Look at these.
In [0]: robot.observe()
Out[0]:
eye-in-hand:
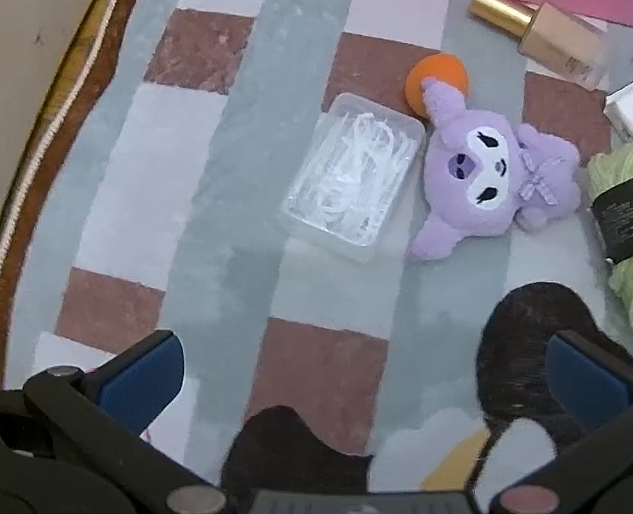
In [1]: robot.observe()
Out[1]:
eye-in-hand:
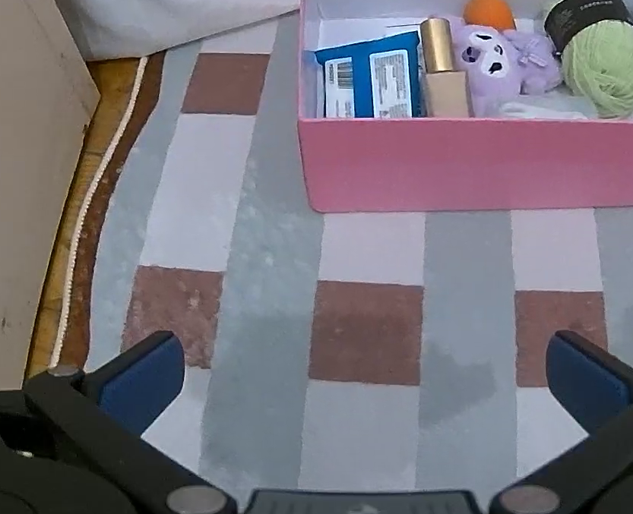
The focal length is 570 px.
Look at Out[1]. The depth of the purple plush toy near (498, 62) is forty centimetres.
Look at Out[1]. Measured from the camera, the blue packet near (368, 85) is forty-one centimetres away.
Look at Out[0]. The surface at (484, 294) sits thirty-three centimetres from the camera.
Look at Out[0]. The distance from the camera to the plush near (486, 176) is thirty-one centimetres.
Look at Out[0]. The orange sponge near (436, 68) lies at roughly thirty-three centimetres from the camera.
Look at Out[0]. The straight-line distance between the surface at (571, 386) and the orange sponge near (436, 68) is twenty-six centimetres.
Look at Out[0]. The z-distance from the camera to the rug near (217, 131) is thirty-six centimetres.
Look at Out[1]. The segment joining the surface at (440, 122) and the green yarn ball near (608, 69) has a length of eighteen centimetres.
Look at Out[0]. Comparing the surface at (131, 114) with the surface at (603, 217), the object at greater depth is the surface at (131, 114).
